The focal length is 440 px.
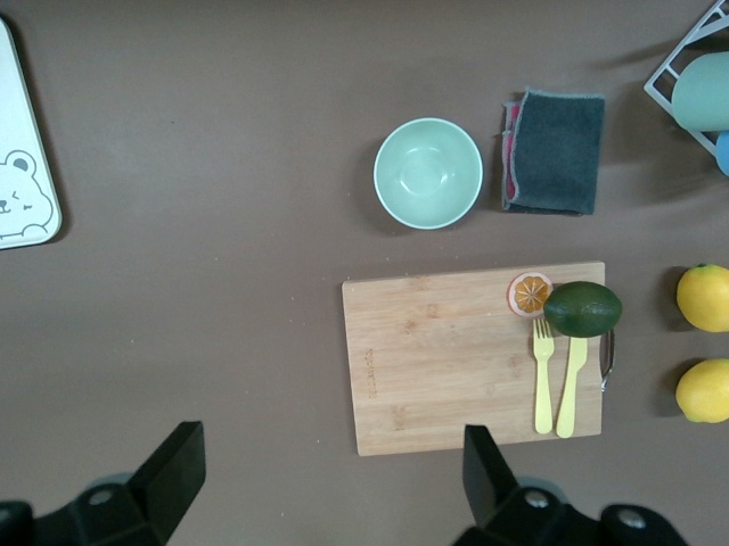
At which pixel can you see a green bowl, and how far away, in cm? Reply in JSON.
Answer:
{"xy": [428, 173], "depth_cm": 52.4}

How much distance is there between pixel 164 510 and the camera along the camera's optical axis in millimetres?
120

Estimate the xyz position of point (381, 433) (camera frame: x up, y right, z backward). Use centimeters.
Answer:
(-21.2, 1.8, -58.6)

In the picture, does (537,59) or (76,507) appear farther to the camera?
(537,59)

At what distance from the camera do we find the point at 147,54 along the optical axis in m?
0.510

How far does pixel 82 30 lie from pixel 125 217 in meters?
0.218

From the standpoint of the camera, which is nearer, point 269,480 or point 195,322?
point 195,322

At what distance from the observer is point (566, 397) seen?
22.62 inches

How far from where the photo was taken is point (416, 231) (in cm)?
55.1

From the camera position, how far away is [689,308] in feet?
1.766

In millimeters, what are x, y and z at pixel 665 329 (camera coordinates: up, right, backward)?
(-72, 393, -576)

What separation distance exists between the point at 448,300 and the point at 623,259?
0.761ft

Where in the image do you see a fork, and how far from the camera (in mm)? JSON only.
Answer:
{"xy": [542, 374], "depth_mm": 570}

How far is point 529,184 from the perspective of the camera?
509 mm

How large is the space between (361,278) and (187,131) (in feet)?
0.904

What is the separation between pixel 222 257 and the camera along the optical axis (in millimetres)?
554

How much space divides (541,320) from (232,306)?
1.288ft

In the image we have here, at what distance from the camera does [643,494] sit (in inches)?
24.37

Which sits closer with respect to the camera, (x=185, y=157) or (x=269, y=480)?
(x=185, y=157)
